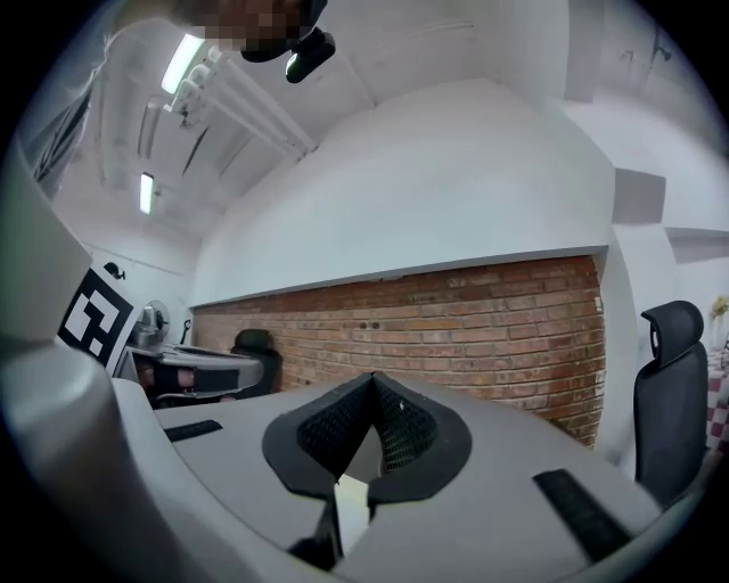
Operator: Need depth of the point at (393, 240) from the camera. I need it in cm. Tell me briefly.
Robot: About 71.4 cm from the camera.
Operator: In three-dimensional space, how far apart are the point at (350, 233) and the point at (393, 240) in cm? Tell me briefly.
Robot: That's roughly 24.6 cm.
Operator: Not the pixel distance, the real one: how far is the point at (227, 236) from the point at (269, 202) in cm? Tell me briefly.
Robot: Roughly 109.8 cm.
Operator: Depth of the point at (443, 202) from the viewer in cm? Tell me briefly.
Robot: The point at (443, 202) sits about 64.4 cm away.
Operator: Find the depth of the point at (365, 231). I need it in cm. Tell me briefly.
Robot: The point at (365, 231) sits about 79.5 cm away.
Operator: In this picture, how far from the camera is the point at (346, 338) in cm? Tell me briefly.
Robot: About 87.3 cm from the camera.
